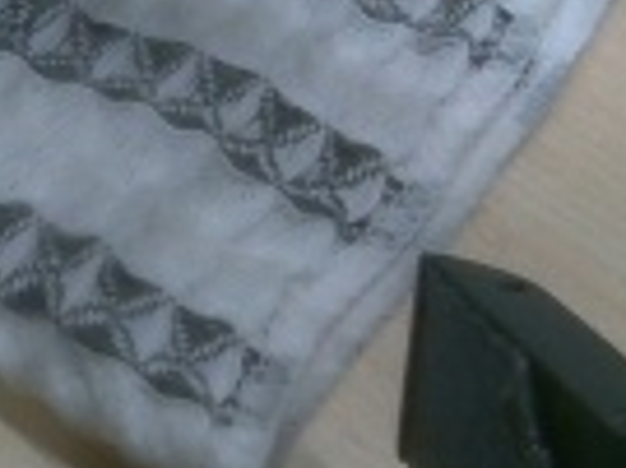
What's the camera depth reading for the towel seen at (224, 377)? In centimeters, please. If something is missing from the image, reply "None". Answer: The towel seen at (224, 377) has a depth from the camera of 12.9 centimetres.
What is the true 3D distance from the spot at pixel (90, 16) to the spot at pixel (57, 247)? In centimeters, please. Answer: The straight-line distance between the spot at pixel (90, 16) and the spot at pixel (57, 247) is 4.2 centimetres.
